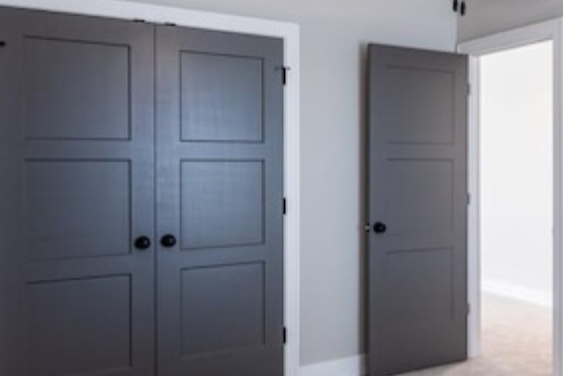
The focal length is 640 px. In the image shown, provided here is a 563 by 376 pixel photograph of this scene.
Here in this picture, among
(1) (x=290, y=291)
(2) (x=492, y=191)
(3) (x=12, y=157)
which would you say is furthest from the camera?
(2) (x=492, y=191)

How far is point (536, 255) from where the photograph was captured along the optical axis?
20.1ft

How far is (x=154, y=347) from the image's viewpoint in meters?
3.50

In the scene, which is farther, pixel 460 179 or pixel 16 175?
pixel 460 179

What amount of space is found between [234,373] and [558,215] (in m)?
2.06

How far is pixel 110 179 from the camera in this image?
3.38m

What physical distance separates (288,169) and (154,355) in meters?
1.25

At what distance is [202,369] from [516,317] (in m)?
3.12

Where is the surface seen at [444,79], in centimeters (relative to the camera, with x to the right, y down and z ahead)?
(108, -72, 415)

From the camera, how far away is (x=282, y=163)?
3.81 meters

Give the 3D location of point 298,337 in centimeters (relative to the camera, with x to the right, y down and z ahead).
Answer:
(12, 89, 387)

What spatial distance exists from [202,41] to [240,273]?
129 centimetres

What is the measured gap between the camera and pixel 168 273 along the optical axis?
11.6 feet

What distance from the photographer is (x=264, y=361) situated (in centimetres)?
376

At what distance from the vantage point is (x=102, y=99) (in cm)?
336

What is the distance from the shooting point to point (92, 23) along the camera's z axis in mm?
3350

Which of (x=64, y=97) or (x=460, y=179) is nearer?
(x=64, y=97)

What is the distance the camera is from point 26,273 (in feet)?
10.7

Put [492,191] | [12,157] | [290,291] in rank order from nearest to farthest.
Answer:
[12,157] → [290,291] → [492,191]

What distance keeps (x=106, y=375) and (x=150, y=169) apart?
41.7 inches

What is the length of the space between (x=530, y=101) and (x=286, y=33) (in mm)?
3524

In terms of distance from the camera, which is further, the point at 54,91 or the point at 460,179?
the point at 460,179

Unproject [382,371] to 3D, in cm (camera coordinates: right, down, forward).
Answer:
(65, 115, 399)
